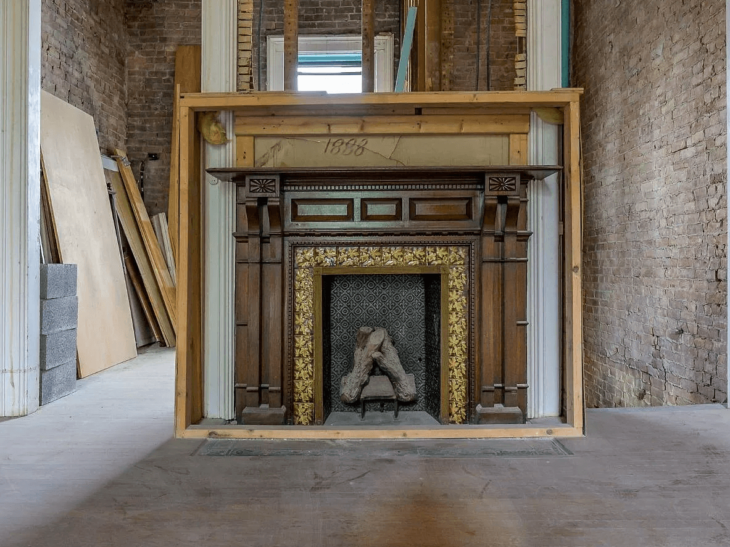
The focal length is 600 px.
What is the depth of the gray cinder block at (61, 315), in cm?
411.3
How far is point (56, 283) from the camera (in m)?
4.117
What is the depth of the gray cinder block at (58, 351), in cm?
414.1
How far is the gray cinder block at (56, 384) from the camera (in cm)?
417.2
